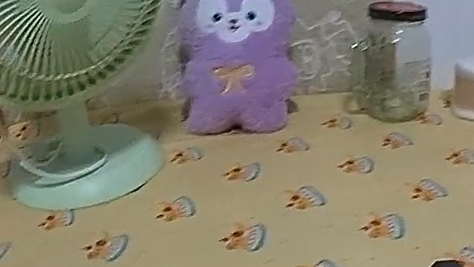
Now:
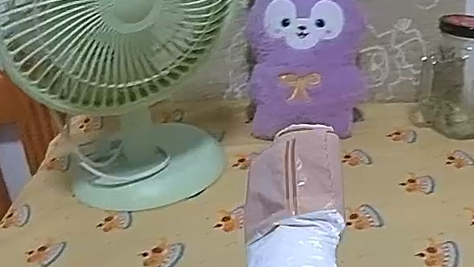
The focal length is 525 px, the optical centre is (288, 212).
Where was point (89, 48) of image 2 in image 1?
[26, 42]
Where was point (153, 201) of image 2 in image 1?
[94, 198]
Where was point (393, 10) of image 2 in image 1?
[322, 2]
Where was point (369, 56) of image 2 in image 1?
[300, 49]
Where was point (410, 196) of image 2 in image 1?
[349, 177]
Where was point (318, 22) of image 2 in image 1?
[249, 15]
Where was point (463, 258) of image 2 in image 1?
[408, 228]
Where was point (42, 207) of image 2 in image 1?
out of view
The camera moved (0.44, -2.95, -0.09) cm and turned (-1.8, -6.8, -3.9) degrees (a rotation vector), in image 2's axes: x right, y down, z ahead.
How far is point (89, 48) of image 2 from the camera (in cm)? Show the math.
In image 1: (26, 42)
Lens distortion: too large to triangulate
Depth by eye ~ 36.8 cm
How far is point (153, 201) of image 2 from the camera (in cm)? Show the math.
In image 1: (94, 198)
Lens distortion: too large to triangulate
Depth by eye ~ 50.4 cm
